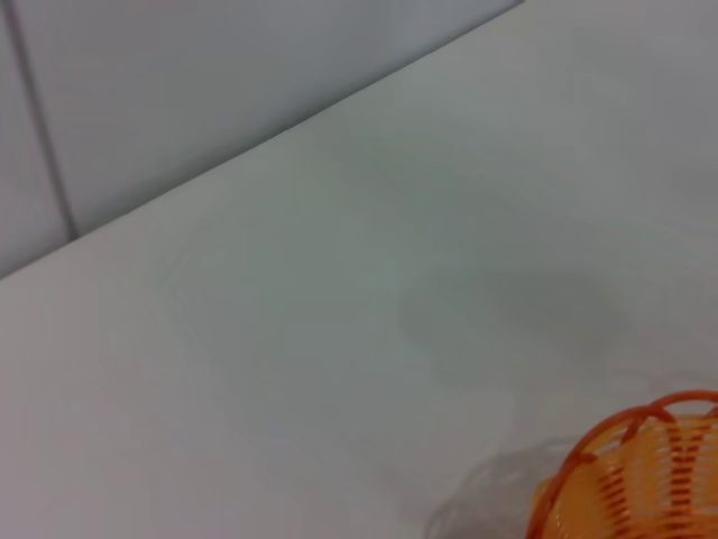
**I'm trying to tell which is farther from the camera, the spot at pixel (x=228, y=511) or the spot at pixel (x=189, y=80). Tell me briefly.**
The spot at pixel (x=189, y=80), I'd say.

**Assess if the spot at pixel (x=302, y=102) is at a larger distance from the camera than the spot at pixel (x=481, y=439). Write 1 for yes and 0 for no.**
1

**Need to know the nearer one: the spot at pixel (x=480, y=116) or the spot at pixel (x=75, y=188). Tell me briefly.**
It looks like the spot at pixel (x=75, y=188) is nearer.

